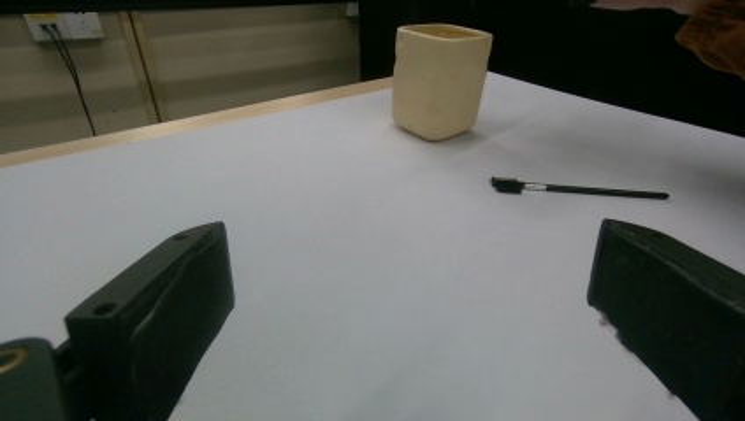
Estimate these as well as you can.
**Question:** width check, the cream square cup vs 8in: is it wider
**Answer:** no

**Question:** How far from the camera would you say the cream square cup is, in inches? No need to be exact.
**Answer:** The depth is 15in.

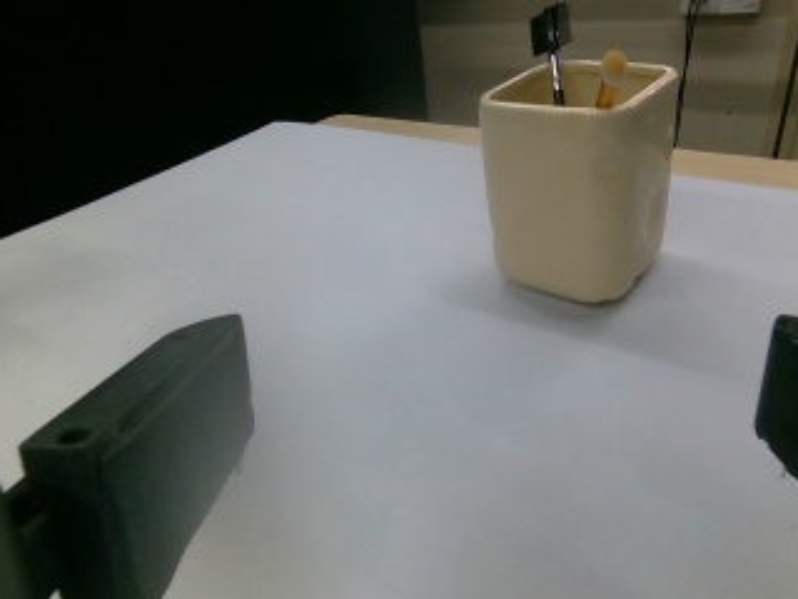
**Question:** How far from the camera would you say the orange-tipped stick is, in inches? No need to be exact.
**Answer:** The depth is 9in.

